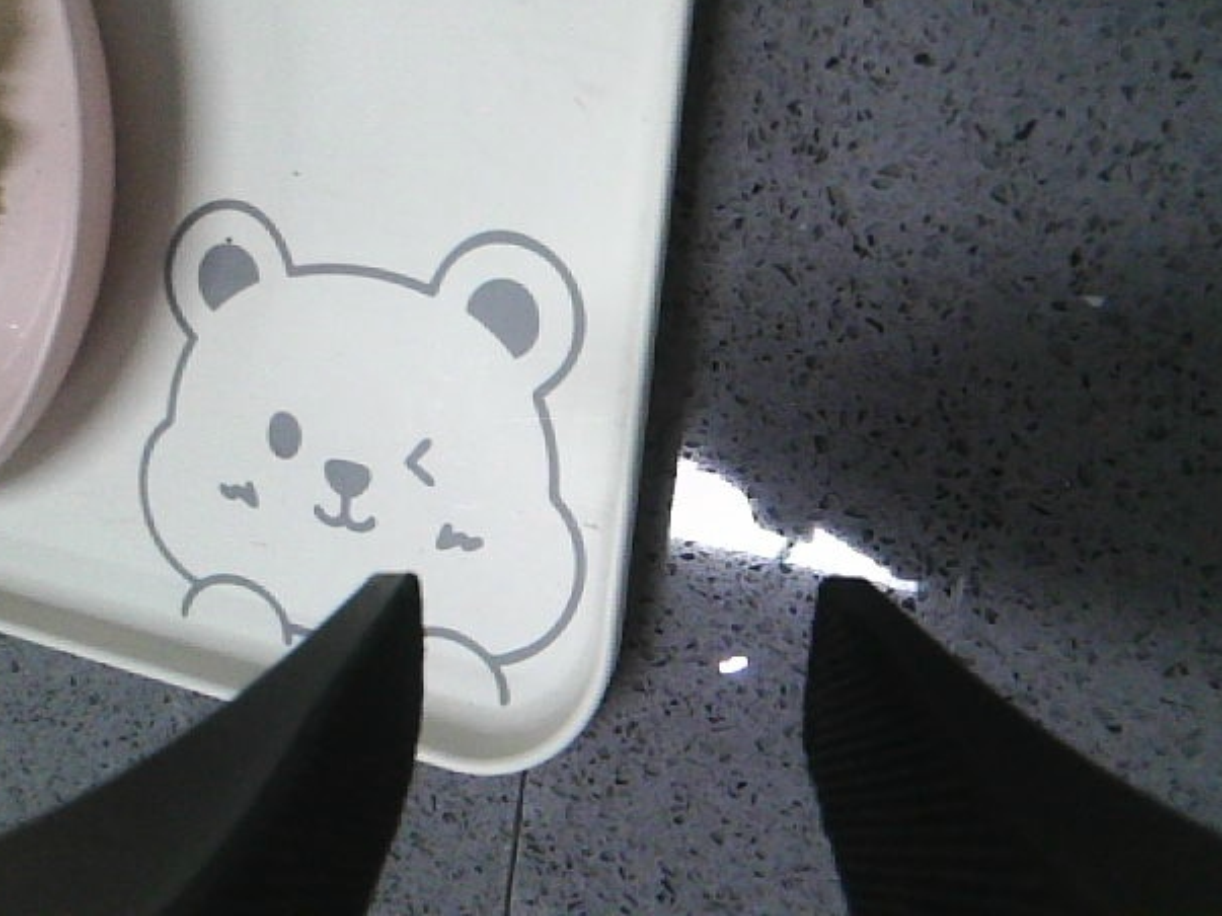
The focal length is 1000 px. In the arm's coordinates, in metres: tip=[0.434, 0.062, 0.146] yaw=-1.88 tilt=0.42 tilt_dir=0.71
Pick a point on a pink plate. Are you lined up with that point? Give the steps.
Pink plate: at (39, 262)
Spot straight below the gripper: (769, 494)
Gap right in the picture ≈ -0.181 m
Gap up in the picture ≈ 0.041 m
Picture right, in the arm's axes = (cos(yaw), sin(yaw)) = (cos(-1.88), sin(-1.88)) = (-0.304, -0.953)
Picture up, in the arm's axes = (-sin(yaw), cos(yaw)) = (0.953, -0.304)
Move = gap right · picture right + gap up · picture up = -0.181 · (-0.304, -0.953) + 0.041 · (0.953, -0.304) = (0.094, 0.160) m
New position = tip + move = (0.434, 0.062) + (0.094, 0.160) = (0.528, 0.222) m
Distance to move = √(0.094² + 0.160²) = 0.186 m
Lined up (within 0.02 m)? 0.186 ≥ 0.02, so no
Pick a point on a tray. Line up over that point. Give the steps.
Tray: at (363, 359)
Spot straight below the gripper: (769, 494)
Gap right in the picture ≈ -0.091 m
Gap up in the picture ≈ 0.021 m
Picture right, in the arm's axes = (cos(yaw), sin(yaw)) = (cos(-1.88), sin(-1.88)) = (-0.304, -0.953)
Picture up, in the arm's axes = (-sin(yaw), cos(yaw)) = (0.953, -0.304)
Move = gap right · picture right + gap up · picture up = -0.091 · (-0.304, -0.953) + 0.021 · (0.953, -0.304) = (0.048, 0.080) m
New position = tip + move = (0.434, 0.062) + (0.048, 0.080) = (0.482, 0.142) m
Distance to move = √(0.048² + 0.080²) = 0.093 m
Lined up before the move (within 0.02 m)? 0.093 ≥ 0.02, so no
